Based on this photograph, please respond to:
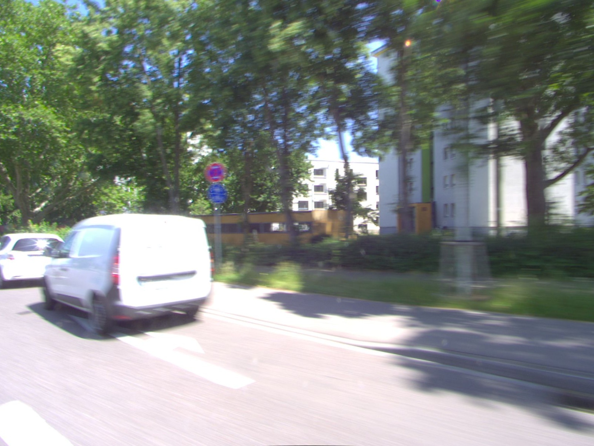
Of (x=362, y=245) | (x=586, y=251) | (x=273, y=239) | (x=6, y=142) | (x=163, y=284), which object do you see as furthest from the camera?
(x=6, y=142)

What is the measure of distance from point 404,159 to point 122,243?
9.64 metres

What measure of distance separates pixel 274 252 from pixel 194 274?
816 cm

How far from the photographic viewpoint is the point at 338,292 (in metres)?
8.14

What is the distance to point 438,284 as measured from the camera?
25.0ft

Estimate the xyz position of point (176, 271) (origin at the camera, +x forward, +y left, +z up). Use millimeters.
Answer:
(5757, 1873, -725)

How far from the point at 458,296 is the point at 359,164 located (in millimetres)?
62767

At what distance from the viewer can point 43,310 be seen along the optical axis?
722 centimetres

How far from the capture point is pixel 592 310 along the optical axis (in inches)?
218

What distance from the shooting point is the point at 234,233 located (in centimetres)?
2061

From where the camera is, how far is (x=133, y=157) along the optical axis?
21.8 meters

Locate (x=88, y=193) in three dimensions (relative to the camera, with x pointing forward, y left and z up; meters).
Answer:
(36.52, 20.45, 2.73)

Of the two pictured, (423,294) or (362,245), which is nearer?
(423,294)

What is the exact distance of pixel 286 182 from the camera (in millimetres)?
15803

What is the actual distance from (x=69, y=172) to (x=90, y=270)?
33984 mm

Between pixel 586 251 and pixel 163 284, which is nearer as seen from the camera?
pixel 163 284

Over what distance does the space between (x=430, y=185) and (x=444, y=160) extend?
4.26m

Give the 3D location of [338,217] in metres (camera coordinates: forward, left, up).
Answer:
(20.02, -2.30, 0.29)

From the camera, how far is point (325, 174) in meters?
67.3

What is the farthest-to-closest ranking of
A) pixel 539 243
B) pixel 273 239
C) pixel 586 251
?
pixel 273 239
pixel 539 243
pixel 586 251

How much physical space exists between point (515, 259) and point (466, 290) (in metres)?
3.88

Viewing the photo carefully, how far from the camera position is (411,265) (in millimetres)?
11202

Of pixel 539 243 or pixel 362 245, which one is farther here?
pixel 362 245
